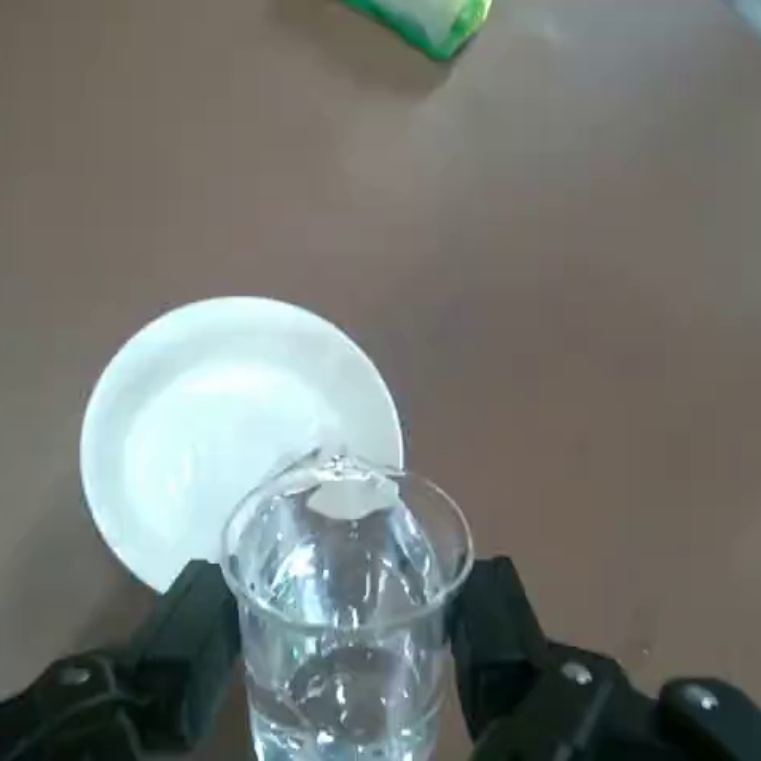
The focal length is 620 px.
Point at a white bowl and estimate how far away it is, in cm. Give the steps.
Position in the image: (228, 387)
Opposite edges: (87, 494), (358, 350)
Span in the image = sqrt((358 - 87)^2 + (494 - 350)^2) = 307 px
Physical span ≈ 11.4 cm
Distance from the camera = focal length * physical span / span in the image = 620 * 11.4 / 307 = 23.0 cm
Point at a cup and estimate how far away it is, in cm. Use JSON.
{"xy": [323, 690], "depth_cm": 12.4}
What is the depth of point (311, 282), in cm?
31.0
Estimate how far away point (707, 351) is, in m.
0.409
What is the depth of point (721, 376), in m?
0.407
